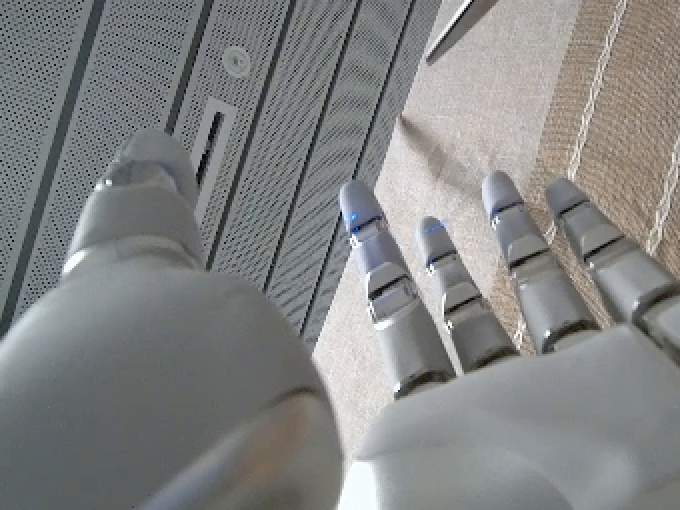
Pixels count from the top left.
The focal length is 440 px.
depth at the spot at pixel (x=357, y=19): 4.5 feet.
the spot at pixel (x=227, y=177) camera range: 4.4 feet.
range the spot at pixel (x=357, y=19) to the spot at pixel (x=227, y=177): 1.9 feet.
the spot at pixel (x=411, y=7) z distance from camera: 4.8 feet.
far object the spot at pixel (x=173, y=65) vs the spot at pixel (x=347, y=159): The spot at pixel (x=347, y=159).
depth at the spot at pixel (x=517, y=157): 1.8 feet.
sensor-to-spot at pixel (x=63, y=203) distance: 3.8 feet.
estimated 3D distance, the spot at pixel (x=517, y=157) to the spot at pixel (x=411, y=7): 3.7 feet.
